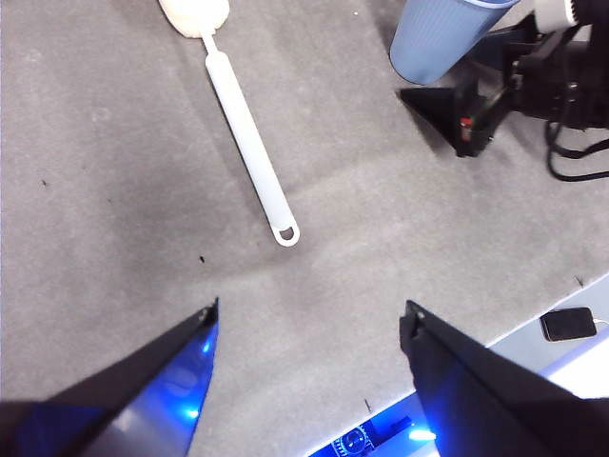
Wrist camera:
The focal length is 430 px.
[request] lateral offset of the cup seen at (438, 39) from the gripper fingers in m?
[reply] right by 0.106 m
[request] Please give the three-axis offset from the jaws to the brush seen at (248, 133). Report lengths in m.
[reply] left by 0.049 m, up by 0.024 m, forward by 0.225 m
[request] Would moving the gripper 0.1 m in its pointing direction leave it still before the cup seen at (438, 39)?
[reply] yes
